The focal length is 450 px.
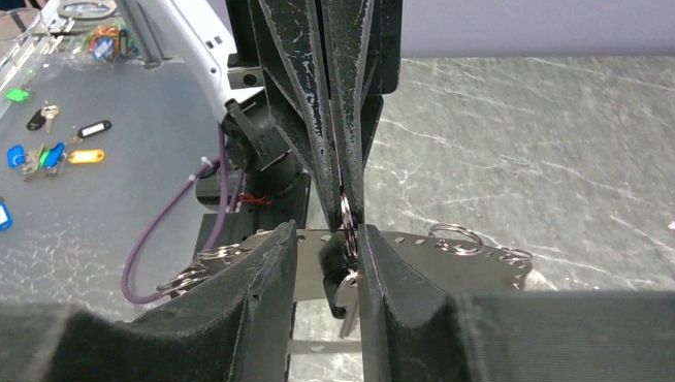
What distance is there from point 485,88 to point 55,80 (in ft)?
2.321

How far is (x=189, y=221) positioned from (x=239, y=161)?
0.419 ft

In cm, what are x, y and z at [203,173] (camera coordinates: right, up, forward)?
(-17.8, 2.3, 59.9)

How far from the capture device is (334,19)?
146 mm

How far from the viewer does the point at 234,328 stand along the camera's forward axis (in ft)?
0.231

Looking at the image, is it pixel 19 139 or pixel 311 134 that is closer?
pixel 311 134

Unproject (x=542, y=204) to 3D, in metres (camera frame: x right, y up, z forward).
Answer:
(0.251, -0.017, 0.543)

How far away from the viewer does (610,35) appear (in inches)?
28.02

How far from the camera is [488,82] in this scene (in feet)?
2.249

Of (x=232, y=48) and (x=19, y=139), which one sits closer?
(x=232, y=48)

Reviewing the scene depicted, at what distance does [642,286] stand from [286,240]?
494mm

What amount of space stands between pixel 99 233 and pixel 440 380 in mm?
600

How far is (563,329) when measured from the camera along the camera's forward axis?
0.032 meters

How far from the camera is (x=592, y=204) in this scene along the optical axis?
53.8 cm

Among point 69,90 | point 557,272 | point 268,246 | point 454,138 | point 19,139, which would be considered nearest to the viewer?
point 268,246

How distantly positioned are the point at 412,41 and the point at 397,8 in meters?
0.589

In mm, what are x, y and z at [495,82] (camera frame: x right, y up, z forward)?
(246, 169, 685)

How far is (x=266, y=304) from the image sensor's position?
0.303 ft

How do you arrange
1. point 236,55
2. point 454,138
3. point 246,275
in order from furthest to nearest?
point 454,138 > point 236,55 > point 246,275

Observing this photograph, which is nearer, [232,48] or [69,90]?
[232,48]

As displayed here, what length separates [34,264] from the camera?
0.537 metres

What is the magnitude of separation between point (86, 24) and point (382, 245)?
93.9cm

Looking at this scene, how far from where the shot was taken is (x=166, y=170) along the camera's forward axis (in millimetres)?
611
